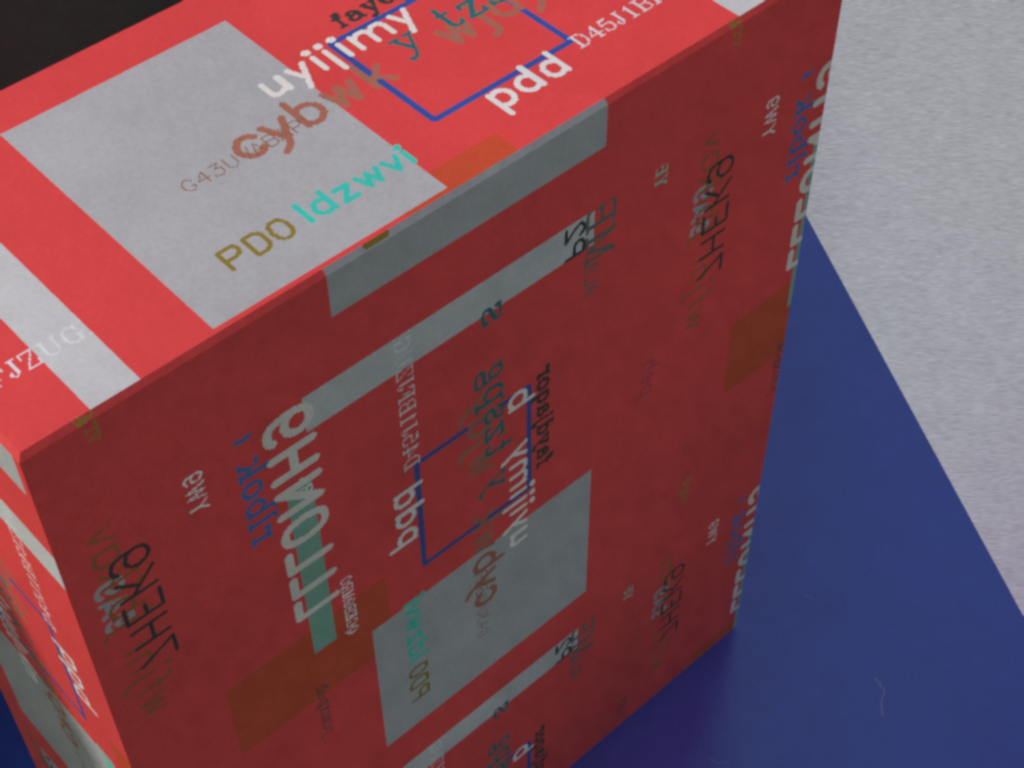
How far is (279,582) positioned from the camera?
0.841ft

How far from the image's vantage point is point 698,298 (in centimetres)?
30.0

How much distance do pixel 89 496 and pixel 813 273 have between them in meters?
0.326

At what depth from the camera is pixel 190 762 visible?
268mm

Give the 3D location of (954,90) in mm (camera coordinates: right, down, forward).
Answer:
(542, -359, 2026)

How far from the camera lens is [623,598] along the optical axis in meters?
0.355

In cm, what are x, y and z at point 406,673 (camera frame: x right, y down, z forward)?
(-1.9, 5.3, 30.4)

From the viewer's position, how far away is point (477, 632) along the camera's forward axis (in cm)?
31.5

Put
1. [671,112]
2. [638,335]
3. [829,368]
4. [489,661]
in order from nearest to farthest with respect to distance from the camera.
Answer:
[671,112] < [638,335] < [489,661] < [829,368]

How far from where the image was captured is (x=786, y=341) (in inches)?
18.98

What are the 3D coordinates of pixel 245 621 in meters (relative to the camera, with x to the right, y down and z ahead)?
(-0.041, 0.037, 0.256)

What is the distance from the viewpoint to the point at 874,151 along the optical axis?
1952mm

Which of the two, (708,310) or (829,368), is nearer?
(708,310)

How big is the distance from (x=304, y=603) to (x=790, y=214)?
0.116 m

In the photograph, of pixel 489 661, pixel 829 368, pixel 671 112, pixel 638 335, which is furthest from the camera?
pixel 829 368

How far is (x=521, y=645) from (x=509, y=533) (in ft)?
0.133

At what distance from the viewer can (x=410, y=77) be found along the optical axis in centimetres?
24.8

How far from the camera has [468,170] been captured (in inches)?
9.21

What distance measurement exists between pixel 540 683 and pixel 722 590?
0.064 metres

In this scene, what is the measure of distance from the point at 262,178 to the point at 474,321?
40 millimetres

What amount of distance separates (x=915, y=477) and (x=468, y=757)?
0.165 meters

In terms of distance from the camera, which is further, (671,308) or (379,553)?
(671,308)

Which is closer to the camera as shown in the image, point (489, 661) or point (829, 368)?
point (489, 661)
